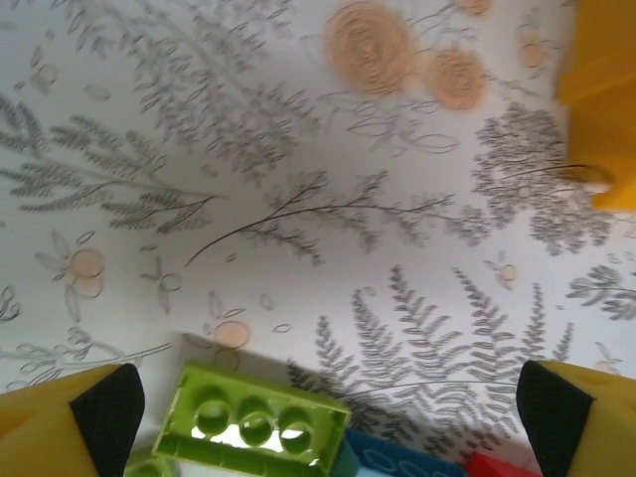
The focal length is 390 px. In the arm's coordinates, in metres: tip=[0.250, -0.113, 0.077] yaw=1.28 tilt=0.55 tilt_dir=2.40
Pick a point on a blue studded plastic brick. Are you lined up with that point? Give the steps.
Blue studded plastic brick: at (368, 456)
Spot straight below the gripper: (287, 332)
Offset right in the image ≈ 0.027 m
Offset up in the image ≈ -0.044 m
Image right, in the arm's axes = (cos(yaw), sin(yaw)) = (cos(1.28), sin(1.28)) = (0.287, 0.958)
Image up, in the arm's axes = (-sin(yaw), cos(yaw)) = (-0.958, 0.287)
Move = offset right * image right + offset up * image up = 0.027 * (0.287, 0.958) + (-0.044) * (-0.958, 0.287) = (0.050, 0.013) m
Goal = tip + move = (0.250, -0.113) + (0.050, 0.013) = (0.300, -0.100) m
Length of the move = sqrt(0.050^2 + 0.013^2) = 0.052 m
Lined up (within 0.02 m)? 0.052 >= 0.02, so no
